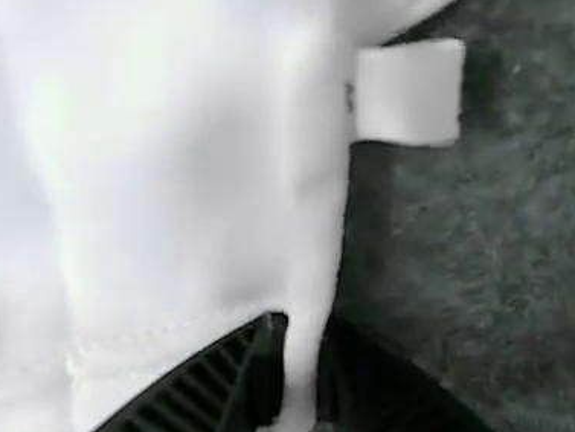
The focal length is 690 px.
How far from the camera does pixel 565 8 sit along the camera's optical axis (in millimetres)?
116

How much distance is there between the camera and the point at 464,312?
0.444ft

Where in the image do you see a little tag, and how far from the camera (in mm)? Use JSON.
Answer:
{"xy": [409, 90], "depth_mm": 111}

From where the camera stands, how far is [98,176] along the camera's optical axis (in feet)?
0.39

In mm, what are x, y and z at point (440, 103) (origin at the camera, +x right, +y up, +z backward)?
(25, 18, -112)

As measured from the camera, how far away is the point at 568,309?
135mm

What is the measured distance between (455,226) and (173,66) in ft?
0.19

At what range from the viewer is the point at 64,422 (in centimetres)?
13.2

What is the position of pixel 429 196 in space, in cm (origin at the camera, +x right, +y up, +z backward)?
(2.6, 0.4, -12.7)

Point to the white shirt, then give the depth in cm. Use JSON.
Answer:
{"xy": [73, 90], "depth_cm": 11.5}

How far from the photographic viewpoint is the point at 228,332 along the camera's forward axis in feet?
0.42

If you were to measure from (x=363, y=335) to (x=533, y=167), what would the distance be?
0.142 feet

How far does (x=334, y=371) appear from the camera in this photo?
115 mm

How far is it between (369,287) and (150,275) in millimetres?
42

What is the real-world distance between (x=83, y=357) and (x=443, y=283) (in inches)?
2.73

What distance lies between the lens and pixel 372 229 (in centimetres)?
13.0

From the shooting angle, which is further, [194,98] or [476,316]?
[476,316]

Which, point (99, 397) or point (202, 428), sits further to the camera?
point (99, 397)

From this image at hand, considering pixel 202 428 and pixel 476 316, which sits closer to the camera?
pixel 202 428
